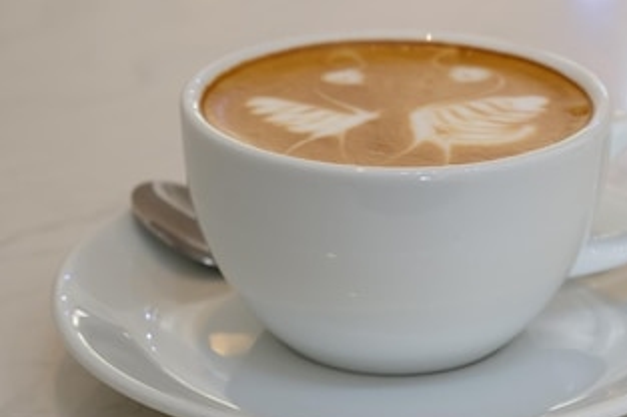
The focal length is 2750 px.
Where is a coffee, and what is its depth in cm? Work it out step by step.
Position in the image: (397, 105)
Opposite edges: (201, 101), (589, 105)
Apparent size = sqrt((589 - 201)**2 + (105 - 101)**2) = 388 px
Real size ~ 9.0 cm
Depth = focal length * real size / apparent size = 2750 * 9.0 / 388 = 63.8 cm
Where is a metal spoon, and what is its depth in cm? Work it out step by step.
Position in the image: (171, 219)
Opposite edges: (141, 183), (215, 267)
Apparent size = sqrt((215 - 141)**2 + (267 - 183)**2) = 112 px
Real size ~ 2.7 cm
Depth = focal length * real size / apparent size = 2750 * 2.7 / 112 = 66.3 cm
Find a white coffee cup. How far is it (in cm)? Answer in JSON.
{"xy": [417, 225], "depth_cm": 59.3}
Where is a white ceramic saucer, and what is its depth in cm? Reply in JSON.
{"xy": [367, 413], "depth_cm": 59.1}
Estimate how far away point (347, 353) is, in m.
0.60
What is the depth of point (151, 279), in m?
0.65
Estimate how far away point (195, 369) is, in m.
0.61
